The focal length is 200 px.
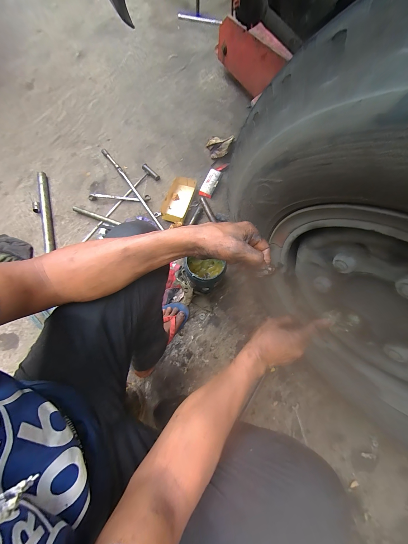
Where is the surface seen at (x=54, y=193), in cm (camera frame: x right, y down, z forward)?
(-63.4, -33.3, 85.5)

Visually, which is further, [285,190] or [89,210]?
[89,210]

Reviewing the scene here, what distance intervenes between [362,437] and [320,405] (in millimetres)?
135

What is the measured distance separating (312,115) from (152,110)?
108.0 cm

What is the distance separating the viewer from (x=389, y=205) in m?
0.199

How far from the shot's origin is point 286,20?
514 mm

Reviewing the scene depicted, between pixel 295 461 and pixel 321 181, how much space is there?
0.394 meters

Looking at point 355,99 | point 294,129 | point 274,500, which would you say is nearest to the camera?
point 355,99

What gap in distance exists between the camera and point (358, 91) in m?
0.165

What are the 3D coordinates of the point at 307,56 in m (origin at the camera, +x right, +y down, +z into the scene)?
(0.101, -0.211, 0.198)

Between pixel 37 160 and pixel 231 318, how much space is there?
109.1cm

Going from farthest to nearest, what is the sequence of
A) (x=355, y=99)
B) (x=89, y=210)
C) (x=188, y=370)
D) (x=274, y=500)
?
1. (x=89, y=210)
2. (x=188, y=370)
3. (x=274, y=500)
4. (x=355, y=99)

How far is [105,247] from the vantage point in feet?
0.971

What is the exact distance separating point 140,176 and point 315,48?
839mm

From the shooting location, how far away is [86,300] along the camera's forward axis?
315 millimetres

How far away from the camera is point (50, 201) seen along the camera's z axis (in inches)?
33.13

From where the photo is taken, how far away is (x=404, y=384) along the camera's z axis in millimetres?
364

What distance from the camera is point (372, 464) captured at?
0.607 metres

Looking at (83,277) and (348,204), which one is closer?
(348,204)

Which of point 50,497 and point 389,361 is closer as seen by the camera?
point 50,497

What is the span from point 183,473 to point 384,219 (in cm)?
39.2

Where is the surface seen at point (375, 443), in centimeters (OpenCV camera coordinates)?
(53.1, 53.2, 62.7)

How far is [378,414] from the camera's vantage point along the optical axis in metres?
0.429
